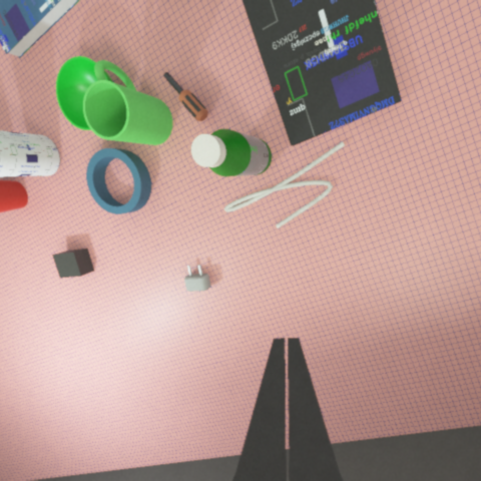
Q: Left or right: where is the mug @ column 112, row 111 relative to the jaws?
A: left
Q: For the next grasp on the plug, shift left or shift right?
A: left
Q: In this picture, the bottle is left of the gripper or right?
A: left
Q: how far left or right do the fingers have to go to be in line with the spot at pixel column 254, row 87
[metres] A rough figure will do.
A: 0.04 left
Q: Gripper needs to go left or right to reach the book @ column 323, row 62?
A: right
